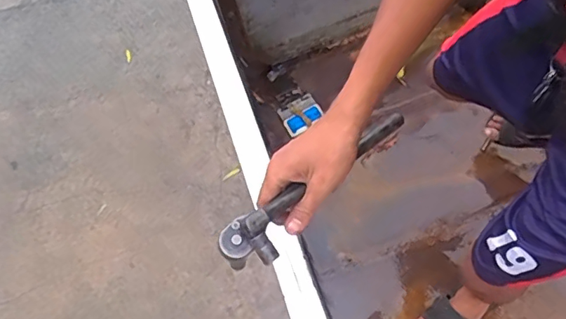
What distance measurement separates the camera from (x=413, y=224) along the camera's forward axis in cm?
137.1

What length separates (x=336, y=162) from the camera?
0.474 metres

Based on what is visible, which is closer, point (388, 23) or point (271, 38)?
point (388, 23)

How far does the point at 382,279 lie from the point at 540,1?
2.805 ft

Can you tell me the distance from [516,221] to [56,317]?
2535mm

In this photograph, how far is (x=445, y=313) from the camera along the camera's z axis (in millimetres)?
1202

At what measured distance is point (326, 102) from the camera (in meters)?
1.570

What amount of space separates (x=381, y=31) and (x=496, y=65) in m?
0.354

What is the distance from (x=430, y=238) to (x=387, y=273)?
14.9cm

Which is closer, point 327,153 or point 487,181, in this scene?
point 327,153

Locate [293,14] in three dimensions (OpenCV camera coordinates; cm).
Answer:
(3.0, -42.1, 147.6)

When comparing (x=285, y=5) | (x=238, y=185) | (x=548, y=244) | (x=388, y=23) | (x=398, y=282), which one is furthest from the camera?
(x=238, y=185)

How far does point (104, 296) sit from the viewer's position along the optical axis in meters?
2.627

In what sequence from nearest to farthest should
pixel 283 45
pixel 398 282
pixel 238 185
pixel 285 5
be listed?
1. pixel 398 282
2. pixel 285 5
3. pixel 283 45
4. pixel 238 185

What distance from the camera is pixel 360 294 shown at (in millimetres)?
1308

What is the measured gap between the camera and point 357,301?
130.0 cm

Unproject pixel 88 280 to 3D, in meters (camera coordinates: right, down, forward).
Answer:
(-1.030, 0.637, 2.685)

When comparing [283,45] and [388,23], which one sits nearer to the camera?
[388,23]

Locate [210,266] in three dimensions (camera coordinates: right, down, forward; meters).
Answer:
(-0.377, 0.555, 2.629)

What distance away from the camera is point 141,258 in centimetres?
268.9

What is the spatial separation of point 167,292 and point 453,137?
1.702m

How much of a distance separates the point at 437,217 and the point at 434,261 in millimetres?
124

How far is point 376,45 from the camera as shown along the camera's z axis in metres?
0.464
